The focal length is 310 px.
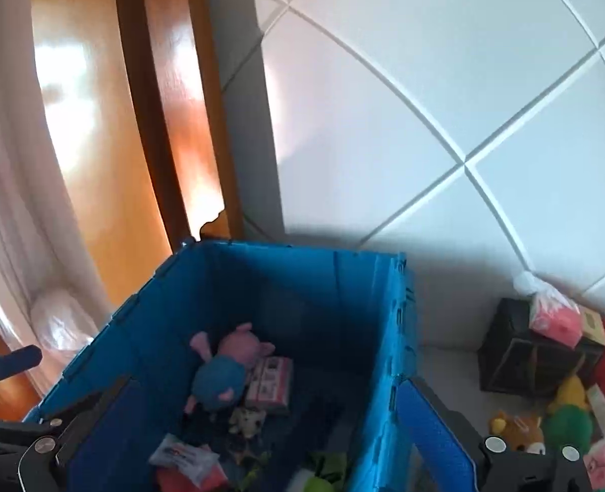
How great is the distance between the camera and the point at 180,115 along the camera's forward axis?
468 mm

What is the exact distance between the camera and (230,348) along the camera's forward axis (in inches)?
21.93

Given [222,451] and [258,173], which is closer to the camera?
[222,451]

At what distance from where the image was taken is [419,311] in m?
0.652

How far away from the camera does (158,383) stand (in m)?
0.435

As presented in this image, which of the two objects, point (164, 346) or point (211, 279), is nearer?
point (164, 346)

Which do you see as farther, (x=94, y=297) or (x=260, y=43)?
(x=94, y=297)

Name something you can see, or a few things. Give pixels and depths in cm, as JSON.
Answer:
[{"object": "blue crate", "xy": [393, 346], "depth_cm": 32.8}, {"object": "black box", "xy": [529, 361], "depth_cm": 46.2}, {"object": "blue dress", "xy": [226, 372], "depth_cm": 51.4}]

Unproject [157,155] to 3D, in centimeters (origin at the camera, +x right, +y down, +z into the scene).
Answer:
(-25.3, -16.8, 49.6)

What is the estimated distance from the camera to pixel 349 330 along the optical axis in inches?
22.12

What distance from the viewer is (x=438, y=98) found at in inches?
17.60

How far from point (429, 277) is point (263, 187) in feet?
1.274

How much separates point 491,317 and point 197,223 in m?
0.665

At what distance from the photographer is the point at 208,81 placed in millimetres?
448

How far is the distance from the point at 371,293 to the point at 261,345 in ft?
0.804

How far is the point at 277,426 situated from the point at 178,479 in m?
0.210

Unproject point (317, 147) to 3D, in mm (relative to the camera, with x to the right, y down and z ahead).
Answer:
(30, -182, 553)

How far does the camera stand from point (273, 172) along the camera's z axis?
60.1 centimetres
